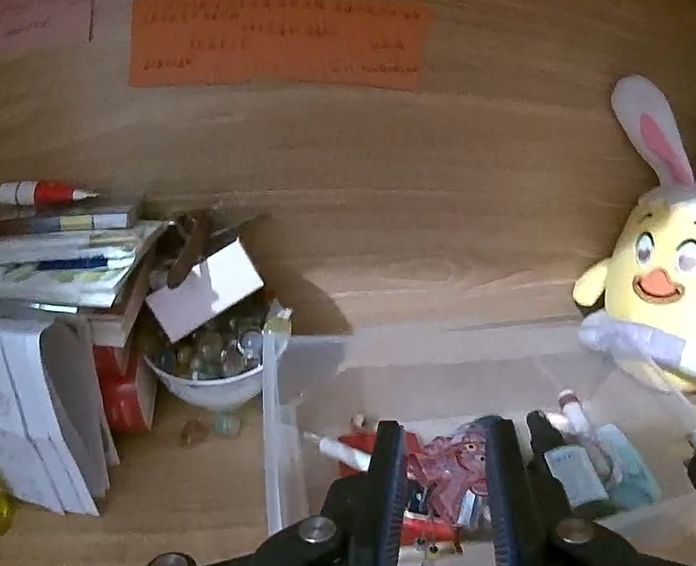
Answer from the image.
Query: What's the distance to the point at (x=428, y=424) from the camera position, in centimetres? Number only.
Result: 33.8
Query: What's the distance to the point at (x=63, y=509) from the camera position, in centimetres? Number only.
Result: 24.7
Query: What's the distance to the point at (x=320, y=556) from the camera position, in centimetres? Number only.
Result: 7.0
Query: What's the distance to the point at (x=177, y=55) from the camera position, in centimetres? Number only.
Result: 29.5
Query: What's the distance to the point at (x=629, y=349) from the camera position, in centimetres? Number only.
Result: 31.6
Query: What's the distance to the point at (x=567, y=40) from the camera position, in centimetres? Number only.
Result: 32.9
